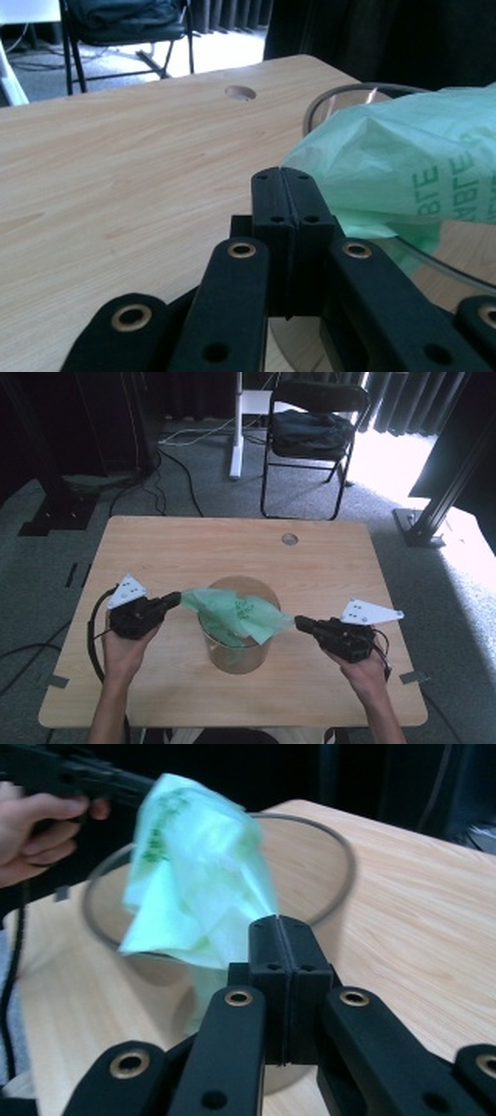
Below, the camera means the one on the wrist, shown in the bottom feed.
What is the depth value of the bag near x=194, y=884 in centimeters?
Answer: Approx. 13.9 cm.
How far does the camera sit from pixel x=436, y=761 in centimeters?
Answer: Approx. 136.4 cm.
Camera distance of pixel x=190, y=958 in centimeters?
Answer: Approx. 12.8 cm.
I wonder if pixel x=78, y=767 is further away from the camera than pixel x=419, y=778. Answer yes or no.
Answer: No.
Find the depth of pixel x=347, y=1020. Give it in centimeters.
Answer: Approx. 6.6 cm.
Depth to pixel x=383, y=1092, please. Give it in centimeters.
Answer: Approx. 5.0 cm.
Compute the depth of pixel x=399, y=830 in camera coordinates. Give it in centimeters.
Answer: Approx. 56.6 cm.
